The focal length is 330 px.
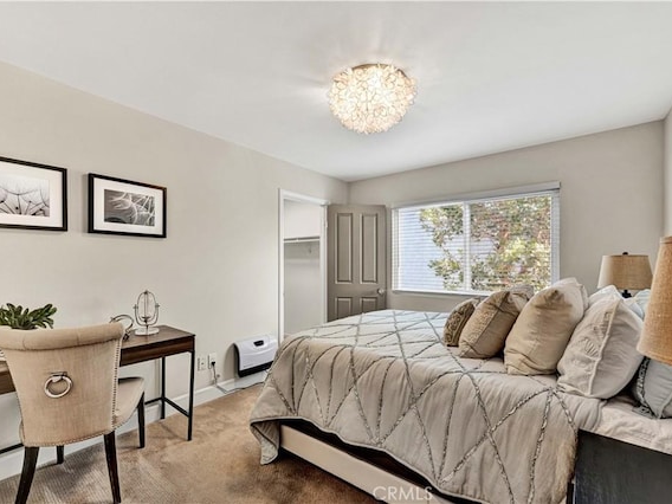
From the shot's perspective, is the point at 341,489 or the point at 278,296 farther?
the point at 278,296

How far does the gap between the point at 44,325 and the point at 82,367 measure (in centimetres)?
49

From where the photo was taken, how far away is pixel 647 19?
1.63 metres

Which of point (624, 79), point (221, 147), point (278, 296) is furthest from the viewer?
point (278, 296)

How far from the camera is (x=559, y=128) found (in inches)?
117

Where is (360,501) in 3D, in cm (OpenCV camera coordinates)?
(13, 131, 176)

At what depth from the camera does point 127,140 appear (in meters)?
2.49

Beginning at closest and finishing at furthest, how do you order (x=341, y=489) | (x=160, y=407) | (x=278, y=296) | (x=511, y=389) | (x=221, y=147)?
(x=511, y=389), (x=341, y=489), (x=160, y=407), (x=221, y=147), (x=278, y=296)

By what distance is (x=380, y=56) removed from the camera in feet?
6.19

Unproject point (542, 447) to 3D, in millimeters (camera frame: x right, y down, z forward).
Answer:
(767, 729, 1260)

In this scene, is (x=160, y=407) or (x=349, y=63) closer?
(x=349, y=63)

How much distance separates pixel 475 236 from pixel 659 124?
1.73 metres

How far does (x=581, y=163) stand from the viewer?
3159 millimetres

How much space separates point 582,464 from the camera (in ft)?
3.42

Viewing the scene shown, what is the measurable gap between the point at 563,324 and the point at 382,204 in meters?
3.20

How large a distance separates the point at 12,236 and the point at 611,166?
180 inches

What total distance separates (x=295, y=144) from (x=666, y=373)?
10.0 feet

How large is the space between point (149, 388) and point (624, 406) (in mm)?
2932

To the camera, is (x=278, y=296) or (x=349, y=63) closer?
(x=349, y=63)

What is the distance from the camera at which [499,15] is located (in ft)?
5.19

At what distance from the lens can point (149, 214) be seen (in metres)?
2.61

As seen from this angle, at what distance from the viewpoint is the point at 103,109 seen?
235 centimetres

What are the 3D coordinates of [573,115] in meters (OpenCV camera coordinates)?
(1.90, -1.10, 2.72)
